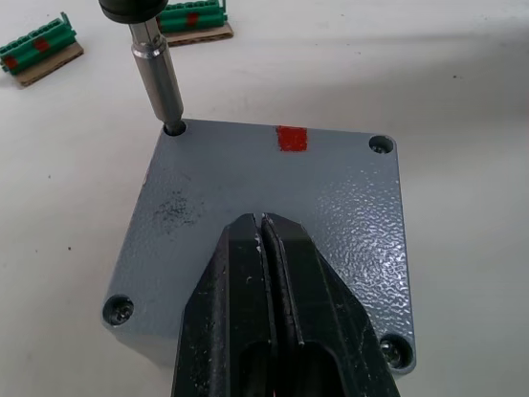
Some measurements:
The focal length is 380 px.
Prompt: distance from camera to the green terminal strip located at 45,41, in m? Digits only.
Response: 0.227

